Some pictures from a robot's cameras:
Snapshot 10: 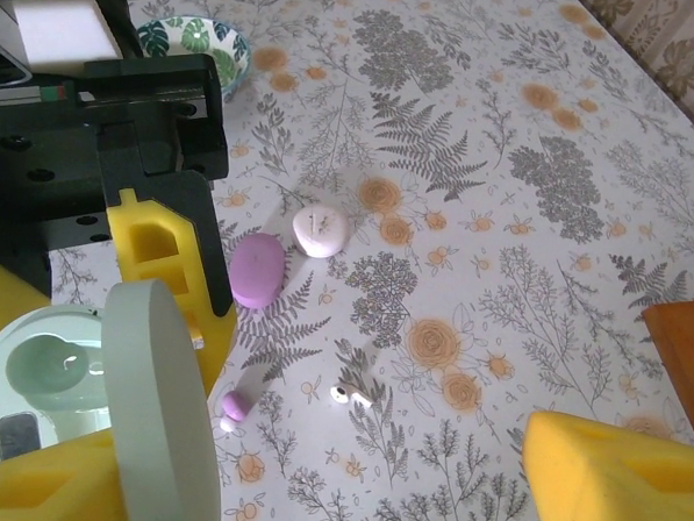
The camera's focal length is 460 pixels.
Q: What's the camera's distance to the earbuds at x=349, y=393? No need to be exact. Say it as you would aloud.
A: thirty-three centimetres
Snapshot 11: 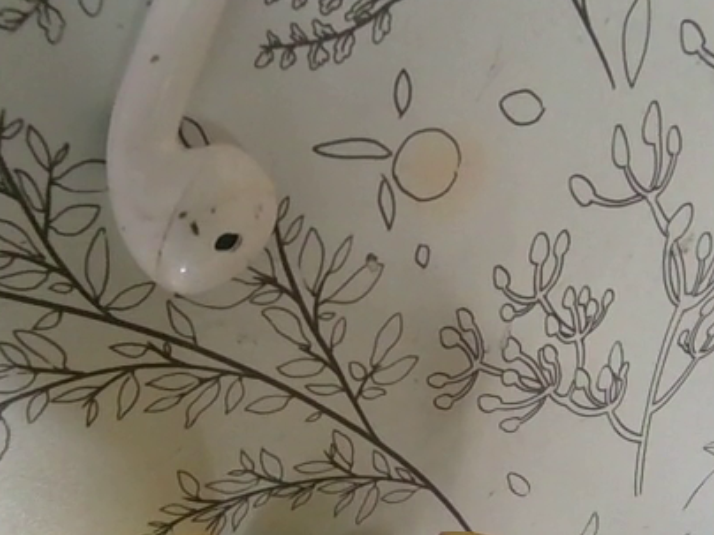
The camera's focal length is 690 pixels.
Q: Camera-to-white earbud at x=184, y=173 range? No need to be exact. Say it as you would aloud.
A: six centimetres
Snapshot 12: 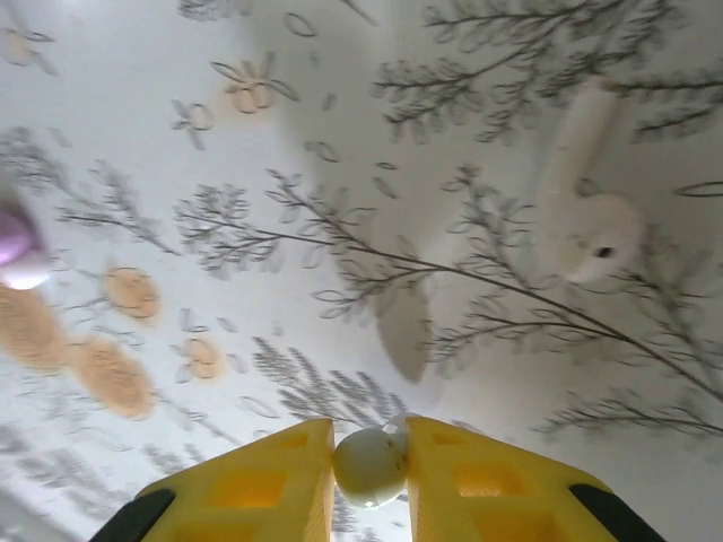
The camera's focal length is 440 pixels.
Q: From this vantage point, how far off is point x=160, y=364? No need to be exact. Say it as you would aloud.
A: thirteen centimetres
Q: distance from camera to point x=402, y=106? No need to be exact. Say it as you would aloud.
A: eight centimetres
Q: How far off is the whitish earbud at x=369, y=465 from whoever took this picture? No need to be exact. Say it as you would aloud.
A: nine centimetres
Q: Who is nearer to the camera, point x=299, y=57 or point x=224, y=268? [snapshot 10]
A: point x=224, y=268
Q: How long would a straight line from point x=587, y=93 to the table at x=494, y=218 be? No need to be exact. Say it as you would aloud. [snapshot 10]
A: twenty-three centimetres
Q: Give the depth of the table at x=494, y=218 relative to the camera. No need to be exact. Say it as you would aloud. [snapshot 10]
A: forty-two centimetres
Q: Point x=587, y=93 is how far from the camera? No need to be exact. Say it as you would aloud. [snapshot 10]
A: fifty-two centimetres
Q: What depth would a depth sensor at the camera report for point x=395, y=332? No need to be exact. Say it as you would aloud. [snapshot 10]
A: thirty-six centimetres
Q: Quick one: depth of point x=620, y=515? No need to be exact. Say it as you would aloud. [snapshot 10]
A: six centimetres
